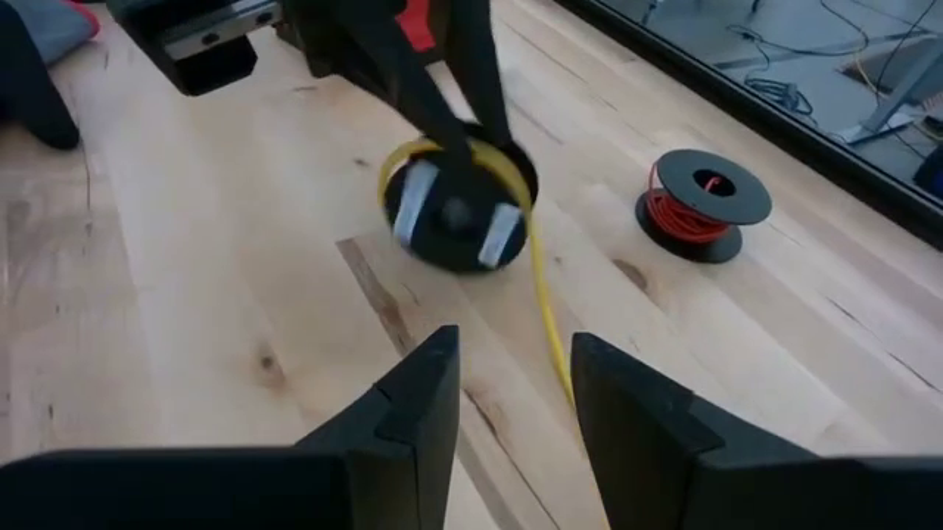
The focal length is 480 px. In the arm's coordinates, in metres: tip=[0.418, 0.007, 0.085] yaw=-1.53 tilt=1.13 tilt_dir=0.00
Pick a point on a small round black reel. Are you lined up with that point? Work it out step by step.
Small round black reel: pixel (453, 221)
Spot straight below the gripper: (481, 489)
Gap right in the image ≈ -0.016 m
Gap up in the image ≈ 0.093 m
Image right, in the arm's axes = (cos(yaw), sin(yaw)) = (cos(-1.53), sin(-1.53)) = (0.041, -0.999)
Image up, in the arm's axes = (-sin(yaw), cos(yaw)) = (0.999, 0.041)
Move = gap right × image right + gap up × image up = -0.016 × (0.041, -0.999) + 0.093 × (0.999, 0.041) = (0.092, 0.020) m
Goal = tip + move = (0.418, 0.007) + (0.092, 0.020) = (0.510, 0.027) m
Length of the move = √(0.092² + 0.020²) = 0.094 m
Lined up (within 0.02 m)? 0.094 ≥ 0.02, so no
